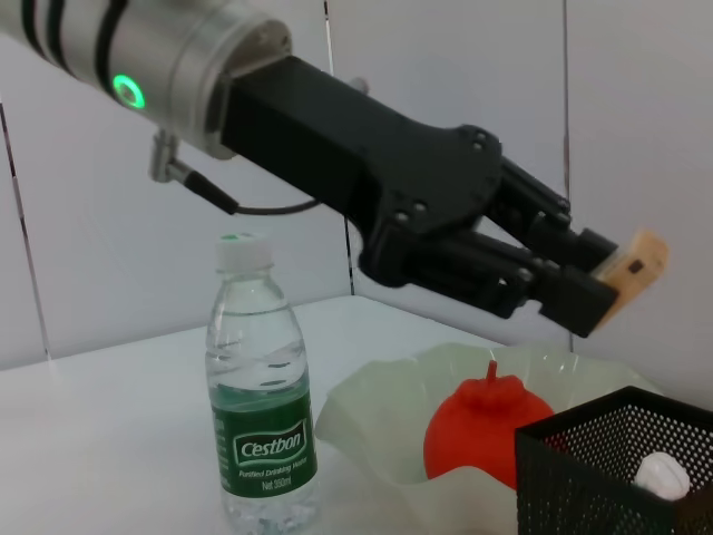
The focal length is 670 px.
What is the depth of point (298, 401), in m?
0.395
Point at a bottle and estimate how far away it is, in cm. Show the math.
Pixel: (256, 357)
Opposite edges: (210, 390), (307, 379)
Size in pixels = √((307 - 210)² + (390 - 379)²) = 98 px
Physical size ≈ 5.6 cm
Depth = focal length × physical size / size in pixels = 670 × 5.6 / 98 = 38.3 cm
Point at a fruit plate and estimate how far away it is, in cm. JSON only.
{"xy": [374, 417], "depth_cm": 48.4}
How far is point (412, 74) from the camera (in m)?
0.781
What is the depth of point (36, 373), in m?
0.739
